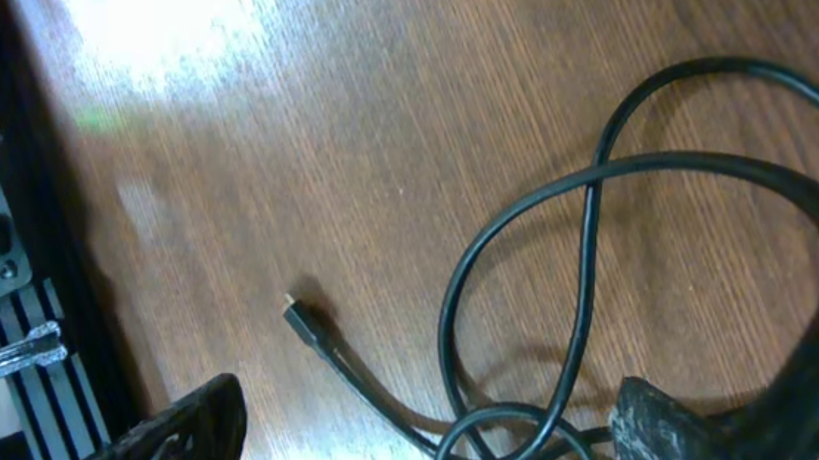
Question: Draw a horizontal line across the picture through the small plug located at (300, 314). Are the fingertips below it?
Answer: Yes.

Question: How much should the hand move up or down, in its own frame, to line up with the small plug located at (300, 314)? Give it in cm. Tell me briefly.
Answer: Shift 6.1 centimeters down.

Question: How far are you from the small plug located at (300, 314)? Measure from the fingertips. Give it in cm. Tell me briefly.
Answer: Distance is 14.5 centimeters.

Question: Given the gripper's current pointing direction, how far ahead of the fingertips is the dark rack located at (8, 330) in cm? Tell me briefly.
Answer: Approximately 14.0 centimeters.

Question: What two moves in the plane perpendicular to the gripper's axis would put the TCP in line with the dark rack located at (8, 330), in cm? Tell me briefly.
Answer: It's 23.5 centimeters to the left and 9.1 centimeters down.

